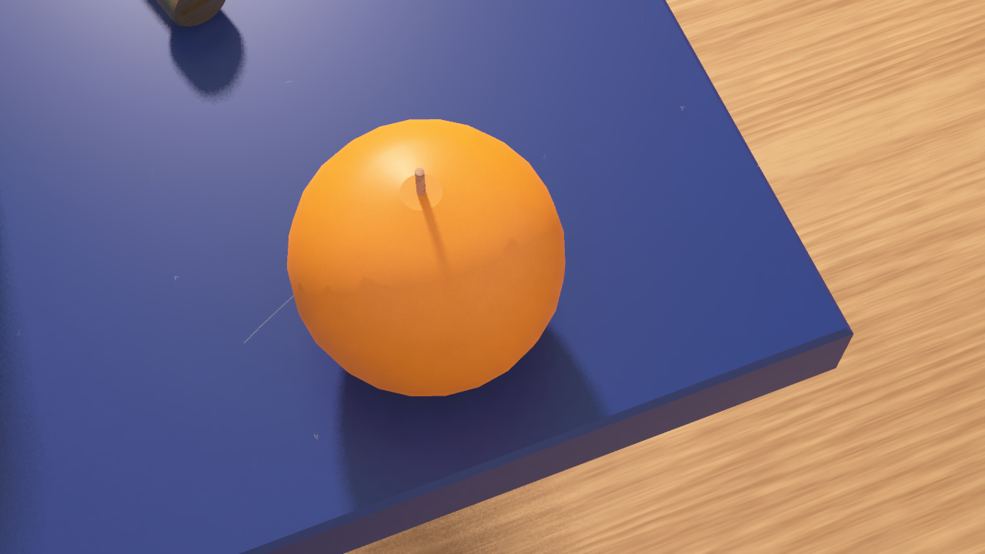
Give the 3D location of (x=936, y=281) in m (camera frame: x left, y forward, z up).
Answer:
(-0.425, 1.375, -0.004)

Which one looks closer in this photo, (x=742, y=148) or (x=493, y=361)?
(x=493, y=361)

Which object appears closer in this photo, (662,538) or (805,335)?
(805,335)

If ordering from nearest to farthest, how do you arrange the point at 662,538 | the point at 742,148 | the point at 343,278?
1. the point at 343,278
2. the point at 742,148
3. the point at 662,538

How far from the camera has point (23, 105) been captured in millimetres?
480

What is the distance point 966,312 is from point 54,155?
1.070 metres

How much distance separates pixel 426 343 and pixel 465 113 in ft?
0.401

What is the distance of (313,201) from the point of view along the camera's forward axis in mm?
391

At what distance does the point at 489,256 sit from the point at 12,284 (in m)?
0.165

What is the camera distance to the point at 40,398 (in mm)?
431

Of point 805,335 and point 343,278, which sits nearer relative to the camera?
point 343,278

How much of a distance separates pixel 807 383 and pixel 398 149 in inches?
39.32

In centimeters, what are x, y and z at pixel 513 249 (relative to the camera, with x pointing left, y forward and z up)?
(-0.6, 38.1, 0.7)

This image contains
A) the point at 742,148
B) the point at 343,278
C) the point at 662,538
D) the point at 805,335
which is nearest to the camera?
the point at 343,278

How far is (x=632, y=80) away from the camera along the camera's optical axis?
1.588 ft

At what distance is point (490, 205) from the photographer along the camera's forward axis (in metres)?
0.381

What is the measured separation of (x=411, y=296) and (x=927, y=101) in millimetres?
1207

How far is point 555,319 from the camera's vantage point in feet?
1.452

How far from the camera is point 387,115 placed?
0.478 m

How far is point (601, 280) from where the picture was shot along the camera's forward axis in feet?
1.473

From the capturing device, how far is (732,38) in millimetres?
1508

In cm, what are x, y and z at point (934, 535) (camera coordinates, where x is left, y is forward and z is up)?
(-38.7, 125.9, -22.6)
